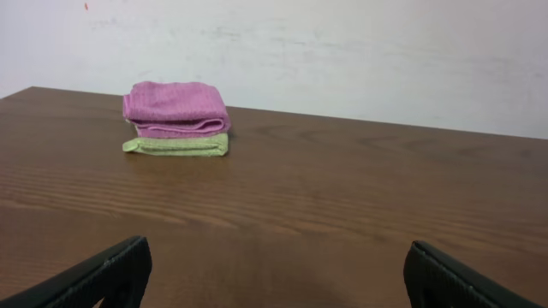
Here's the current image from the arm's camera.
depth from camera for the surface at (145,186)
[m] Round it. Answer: 0.37 meters, roughly.
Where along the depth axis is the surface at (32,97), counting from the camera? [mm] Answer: Estimated at 568 millimeters.
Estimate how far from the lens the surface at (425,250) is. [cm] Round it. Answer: I'd say 8 centimeters.
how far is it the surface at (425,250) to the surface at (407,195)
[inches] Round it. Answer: roughly 14 inches
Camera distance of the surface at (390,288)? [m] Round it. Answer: Estimated at 0.28 meters.
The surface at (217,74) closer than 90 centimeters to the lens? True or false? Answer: true
